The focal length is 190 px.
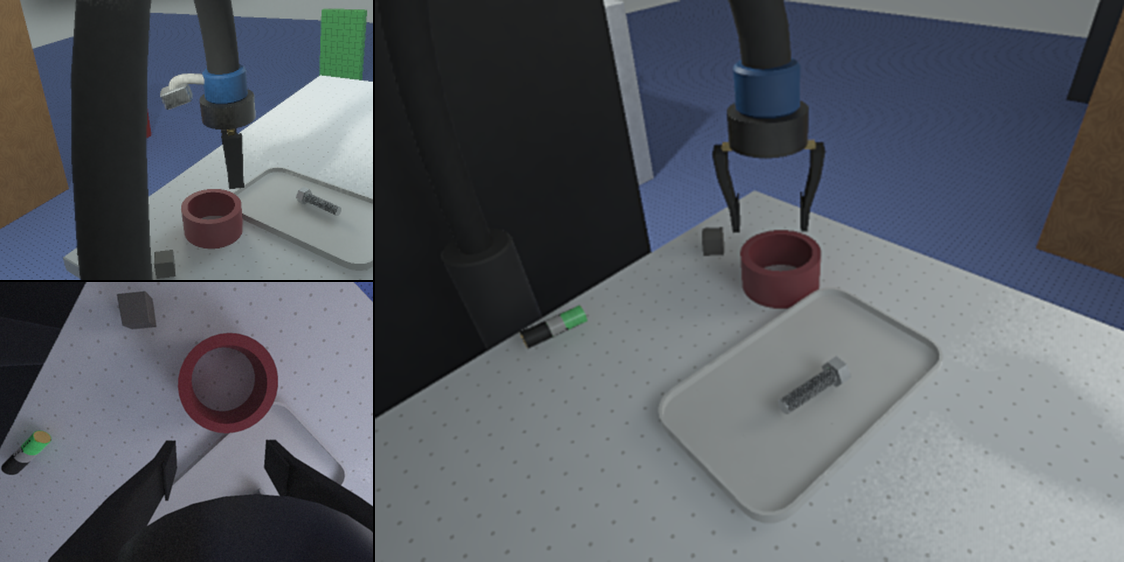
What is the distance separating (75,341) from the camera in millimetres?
229

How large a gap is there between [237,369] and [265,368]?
5.1 centimetres

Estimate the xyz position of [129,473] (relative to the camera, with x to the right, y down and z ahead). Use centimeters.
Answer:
(-7.9, 7.2, 28.2)

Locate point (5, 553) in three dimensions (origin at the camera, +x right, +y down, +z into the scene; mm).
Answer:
(-293, 214, 353)

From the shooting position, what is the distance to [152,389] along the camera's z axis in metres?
0.239

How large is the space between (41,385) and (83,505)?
0.179 metres

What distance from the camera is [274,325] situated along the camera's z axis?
0.659ft

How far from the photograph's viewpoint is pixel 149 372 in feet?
0.761

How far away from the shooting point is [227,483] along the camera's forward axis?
0.269 metres

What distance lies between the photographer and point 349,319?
191mm

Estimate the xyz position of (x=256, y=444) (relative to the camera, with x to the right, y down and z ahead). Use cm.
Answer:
(9.3, 2.9, 24.6)

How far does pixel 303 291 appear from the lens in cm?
18.8

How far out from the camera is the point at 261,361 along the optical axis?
171 mm

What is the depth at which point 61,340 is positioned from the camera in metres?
0.230

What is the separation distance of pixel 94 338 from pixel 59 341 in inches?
1.62
